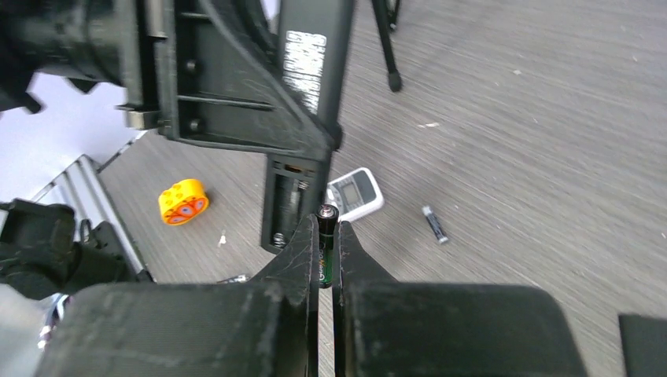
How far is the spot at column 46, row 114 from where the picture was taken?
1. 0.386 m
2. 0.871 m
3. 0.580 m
3
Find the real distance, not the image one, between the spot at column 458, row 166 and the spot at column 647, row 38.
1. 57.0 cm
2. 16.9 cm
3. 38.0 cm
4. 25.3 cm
4
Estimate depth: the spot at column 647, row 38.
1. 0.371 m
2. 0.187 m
1
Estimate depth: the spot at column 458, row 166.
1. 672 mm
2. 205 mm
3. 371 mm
3
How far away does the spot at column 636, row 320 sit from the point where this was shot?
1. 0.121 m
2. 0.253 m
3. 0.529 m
2
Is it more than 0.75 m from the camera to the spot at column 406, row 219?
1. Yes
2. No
2
